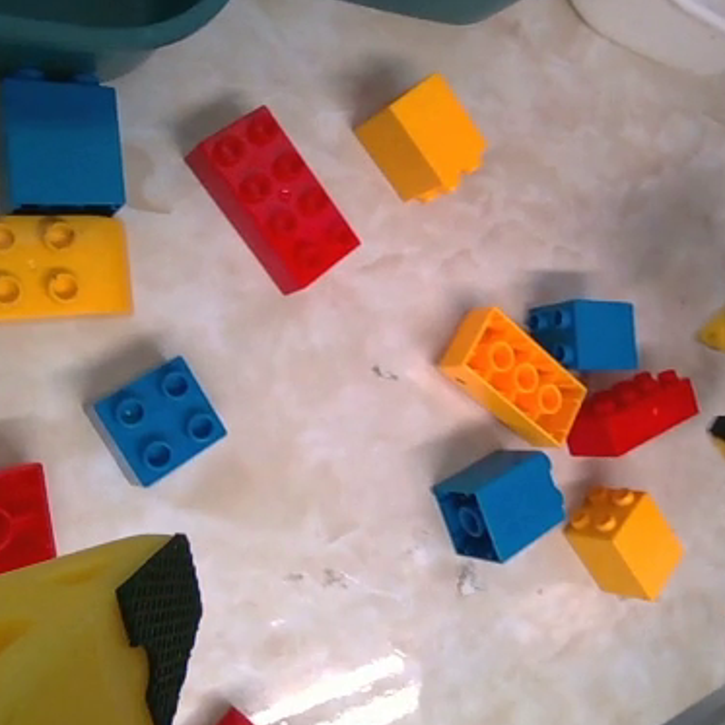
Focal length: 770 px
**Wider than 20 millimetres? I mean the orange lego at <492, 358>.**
yes

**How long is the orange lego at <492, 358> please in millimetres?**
~67 millimetres

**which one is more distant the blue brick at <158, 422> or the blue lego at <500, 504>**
the blue lego

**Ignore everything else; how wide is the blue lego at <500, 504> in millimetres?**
~49 millimetres

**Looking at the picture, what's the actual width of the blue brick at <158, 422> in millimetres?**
~32 millimetres

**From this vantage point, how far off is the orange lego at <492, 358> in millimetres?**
~335 millimetres

